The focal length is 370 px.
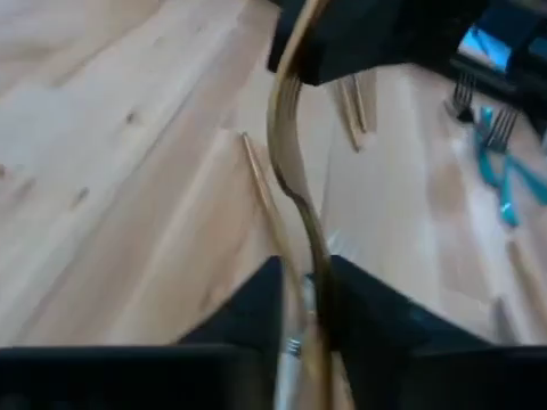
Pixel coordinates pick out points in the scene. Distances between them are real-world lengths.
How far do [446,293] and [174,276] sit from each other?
17.4 centimetres

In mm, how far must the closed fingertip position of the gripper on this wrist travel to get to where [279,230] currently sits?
123

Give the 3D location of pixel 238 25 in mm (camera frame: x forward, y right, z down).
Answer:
(406, -38, -197)

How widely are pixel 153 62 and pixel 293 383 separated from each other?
10.60 inches

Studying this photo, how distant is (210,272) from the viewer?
0.197 metres

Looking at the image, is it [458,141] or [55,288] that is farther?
[458,141]

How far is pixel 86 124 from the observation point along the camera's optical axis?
0.782ft

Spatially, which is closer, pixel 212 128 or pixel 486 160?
pixel 212 128

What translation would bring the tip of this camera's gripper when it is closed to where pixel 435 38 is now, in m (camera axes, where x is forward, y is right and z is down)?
(0.012, 0.044, -0.075)

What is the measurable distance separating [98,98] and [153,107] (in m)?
0.037

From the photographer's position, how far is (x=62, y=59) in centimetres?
27.3

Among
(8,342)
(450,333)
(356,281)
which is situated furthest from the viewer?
(8,342)

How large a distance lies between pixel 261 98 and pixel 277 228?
5.64 inches

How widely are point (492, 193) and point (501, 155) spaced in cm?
8.6

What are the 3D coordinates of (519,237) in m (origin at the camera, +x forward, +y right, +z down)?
(0.313, 0.209, 0.028)

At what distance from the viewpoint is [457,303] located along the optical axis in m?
0.240

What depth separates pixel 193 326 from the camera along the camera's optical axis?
0.575 ft

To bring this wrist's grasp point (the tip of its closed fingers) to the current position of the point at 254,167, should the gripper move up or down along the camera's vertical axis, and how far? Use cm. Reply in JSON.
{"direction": "up", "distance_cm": 4.6}

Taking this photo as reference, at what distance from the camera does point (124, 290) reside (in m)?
0.176

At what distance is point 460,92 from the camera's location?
18.96 inches

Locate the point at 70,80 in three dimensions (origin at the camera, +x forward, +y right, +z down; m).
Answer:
(0.261, -0.145, -0.089)

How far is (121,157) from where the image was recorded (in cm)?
23.0

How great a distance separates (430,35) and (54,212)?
0.190 meters

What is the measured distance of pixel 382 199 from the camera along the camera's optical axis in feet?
0.936

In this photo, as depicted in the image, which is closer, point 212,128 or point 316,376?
point 316,376

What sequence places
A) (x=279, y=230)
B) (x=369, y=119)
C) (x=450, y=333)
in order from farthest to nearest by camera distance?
(x=369, y=119) → (x=279, y=230) → (x=450, y=333)

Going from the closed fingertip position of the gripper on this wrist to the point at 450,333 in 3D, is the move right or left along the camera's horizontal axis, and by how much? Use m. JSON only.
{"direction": "right", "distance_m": 0.021}
